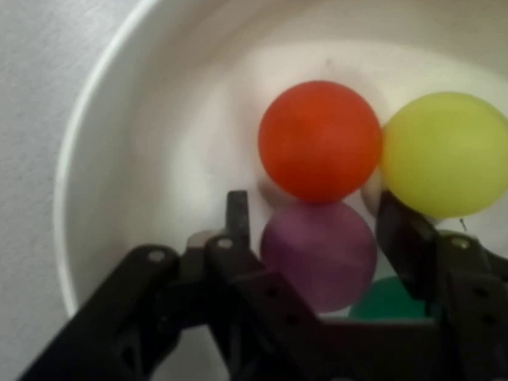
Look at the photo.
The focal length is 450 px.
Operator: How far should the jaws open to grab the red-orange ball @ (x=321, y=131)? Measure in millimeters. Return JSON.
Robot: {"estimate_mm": 42}
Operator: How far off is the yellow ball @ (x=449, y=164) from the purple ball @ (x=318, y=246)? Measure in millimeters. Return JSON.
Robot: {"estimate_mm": 49}
